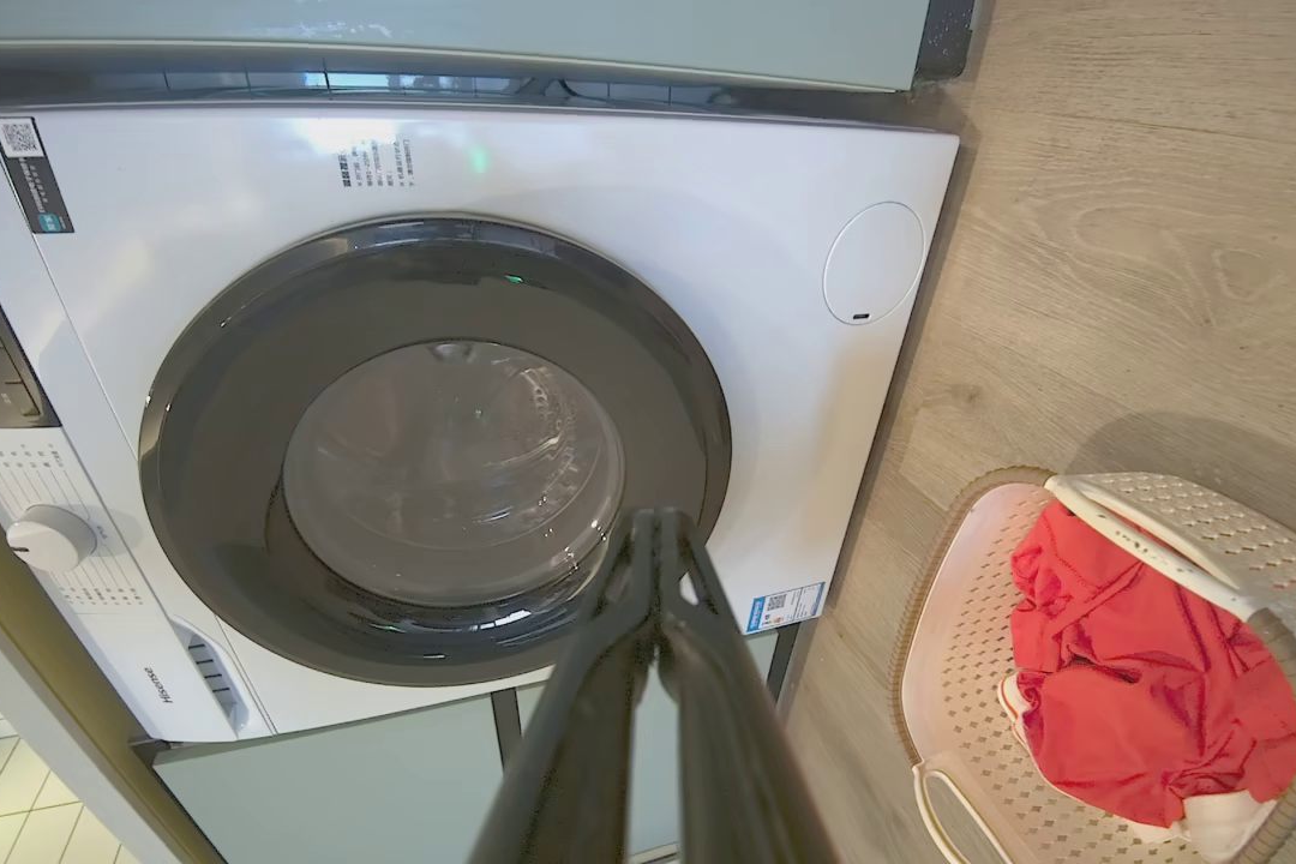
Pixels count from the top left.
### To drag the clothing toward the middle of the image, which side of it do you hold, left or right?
Left.

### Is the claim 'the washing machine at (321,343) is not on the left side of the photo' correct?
No.

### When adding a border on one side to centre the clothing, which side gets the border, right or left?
Right.

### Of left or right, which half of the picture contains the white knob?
Left.

